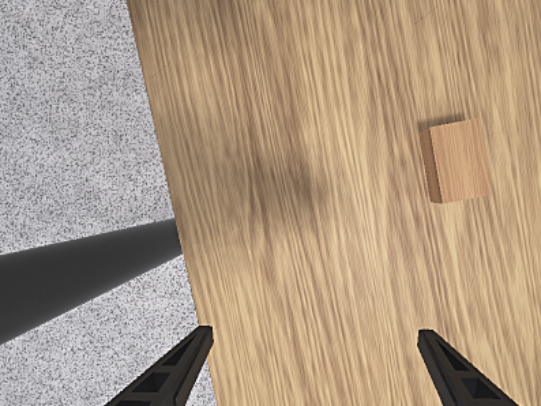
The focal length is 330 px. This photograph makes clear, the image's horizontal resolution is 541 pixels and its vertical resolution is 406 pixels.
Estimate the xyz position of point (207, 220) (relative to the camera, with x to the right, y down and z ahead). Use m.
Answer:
(-0.051, 0.016, 0.289)

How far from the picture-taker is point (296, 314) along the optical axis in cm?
28.1

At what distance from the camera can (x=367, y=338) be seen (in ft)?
0.894

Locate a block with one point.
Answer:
[455,161]

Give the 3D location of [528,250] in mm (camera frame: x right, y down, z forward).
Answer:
(220, 41, 249)

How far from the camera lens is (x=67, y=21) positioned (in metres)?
1.081

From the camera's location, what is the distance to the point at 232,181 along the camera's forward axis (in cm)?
28.4

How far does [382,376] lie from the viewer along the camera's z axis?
0.893ft

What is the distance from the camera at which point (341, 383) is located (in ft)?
0.912

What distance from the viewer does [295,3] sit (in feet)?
0.884

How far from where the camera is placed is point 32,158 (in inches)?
44.07
